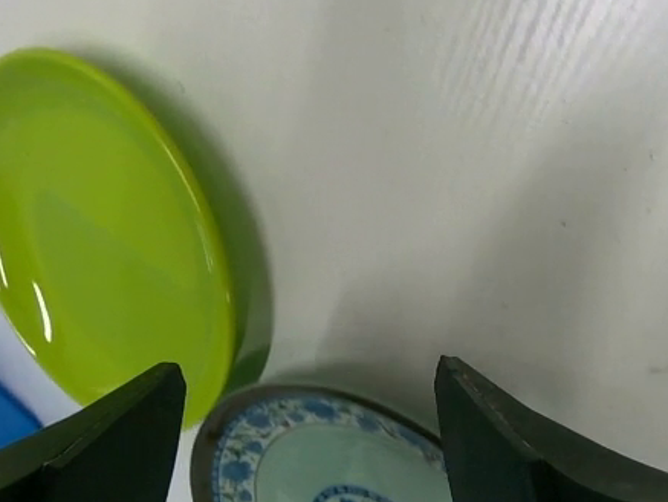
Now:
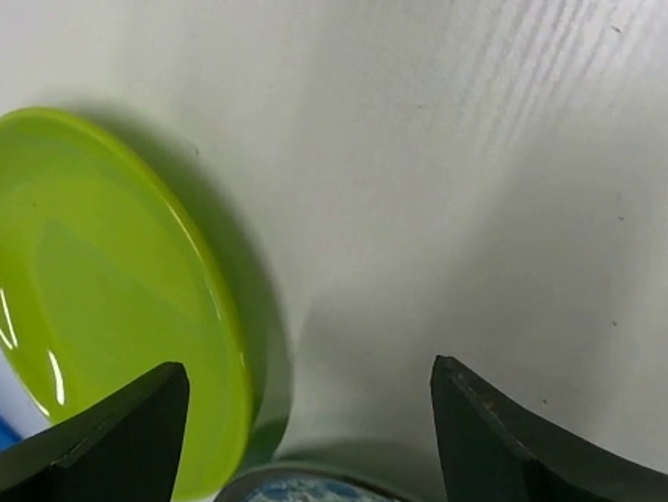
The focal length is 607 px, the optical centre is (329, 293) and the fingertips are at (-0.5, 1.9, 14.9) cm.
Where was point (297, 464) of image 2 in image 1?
[279, 381]
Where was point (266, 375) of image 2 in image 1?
[249, 311]
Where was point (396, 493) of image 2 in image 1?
[372, 402]
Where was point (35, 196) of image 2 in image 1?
[32, 137]
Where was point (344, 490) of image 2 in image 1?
[323, 409]
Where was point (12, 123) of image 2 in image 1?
[12, 62]
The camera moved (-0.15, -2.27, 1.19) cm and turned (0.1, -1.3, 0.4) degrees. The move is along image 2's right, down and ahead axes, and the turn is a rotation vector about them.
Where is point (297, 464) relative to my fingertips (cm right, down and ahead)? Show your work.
In image 1: (279, 381)
Lens distortion: small
Corrected for the turn = (279, 381) rotated by (-0.1, 1.3, -0.4) degrees = (293, 382)
Shift in y = 382 − 464 = -82 px
Pixels from centre = 382 − 293 = 89 px
Depth = (focal length × move down − pixels from centre × move ahead) / shift = (607 × (-2.27) − 89 × 1.19) / (-82) = (-1377.89 − 105.91) / (-82) = -1483.8 / (-82) = 18.1 cm
Right of the camera = (x − centre x) × depth / focal length = (297 − 329) × 18.1 / 607 = -1.0 cm
Down from the camera = (y − centre y) × depth / focal length = (464 − 293) × 18.1 / 607 = 5.1 cm
From the fingertips = (right, down, depth) − fingertips = (-1.0, 5.1, 18.1) − (-0.5, 1.9, 14.9) = (-0.5, 3.2, 3.2) cm
Would closing now pinch that exact spot? no
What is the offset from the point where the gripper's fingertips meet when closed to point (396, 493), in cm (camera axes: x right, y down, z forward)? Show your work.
In image 1: (372, 402)
Lens distortion: small
Corrected for the turn = (372, 402) rotated by (-0.1, 1.3, -0.4) degrees = (387, 403)
Shift in y = 403 − 493 = -90 px
Pixels from centre = 403 − 293 = 110 px
Depth = (focal length × move down − pixels from centre × move ahead) / shift = (607 × (-2.27) − 110 × 1.19) / (-90) = (-1377.89 − 130.9) / (-90) = -1508.79 / (-90) = 16.8 cm
Right of the camera = (x − centre x) × depth / focal length = (396 − 329) × 16.8 / 607 = 1.9 cm
Down from the camera = (y − centre y) × depth / focal length = (493 − 293) × 16.8 / 607 = 5.5 cm
From the fingertips = (right, down, depth) − fingertips = (1.9, 5.5, 16.8) − (-0.5, 1.9, 14.9) = (2.4, 3.6, 1.9) cm
Would closing now pinch that exact spot? no
